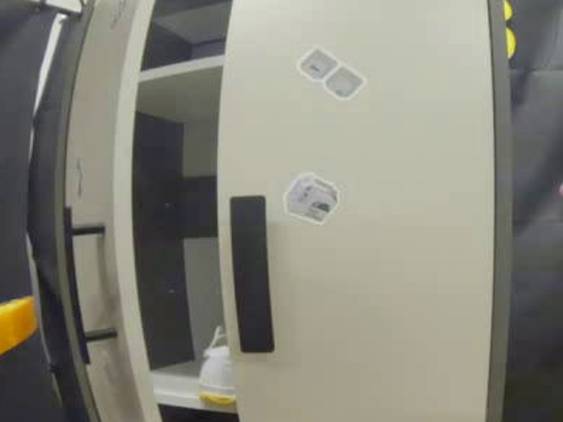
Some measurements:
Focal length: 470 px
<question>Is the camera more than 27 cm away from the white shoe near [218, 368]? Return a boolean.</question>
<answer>True</answer>
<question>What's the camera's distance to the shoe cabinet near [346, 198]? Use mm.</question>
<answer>404</answer>
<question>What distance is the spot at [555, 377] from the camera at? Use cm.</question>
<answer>82.1</answer>
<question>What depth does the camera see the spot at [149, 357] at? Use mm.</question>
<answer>679</answer>
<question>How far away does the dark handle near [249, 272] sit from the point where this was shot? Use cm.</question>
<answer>39.8</answer>
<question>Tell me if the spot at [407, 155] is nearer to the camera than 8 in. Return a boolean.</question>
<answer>False</answer>
